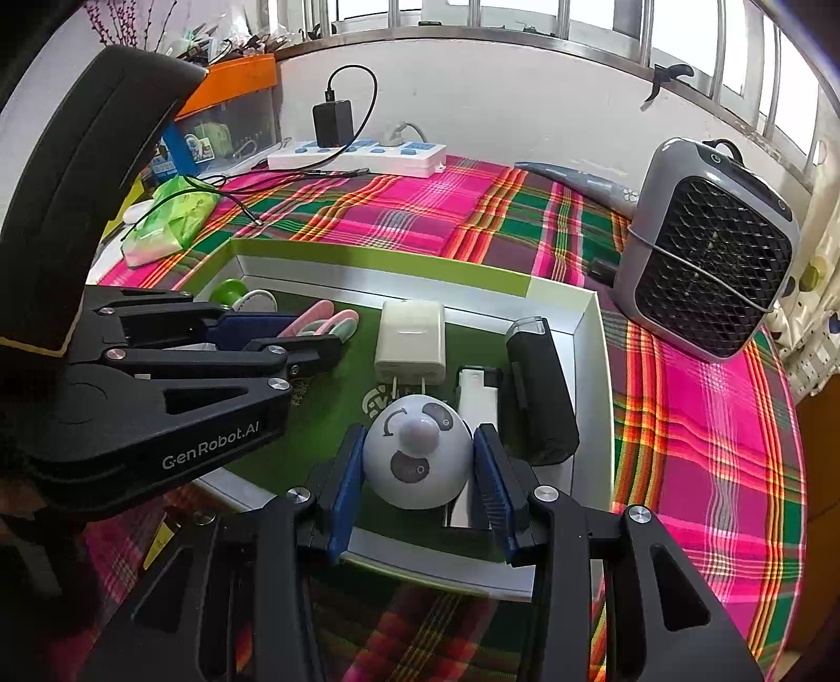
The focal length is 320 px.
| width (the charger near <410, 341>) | 3 centimetres |
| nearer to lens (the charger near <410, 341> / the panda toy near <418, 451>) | The panda toy |
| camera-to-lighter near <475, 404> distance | 14 centimetres |
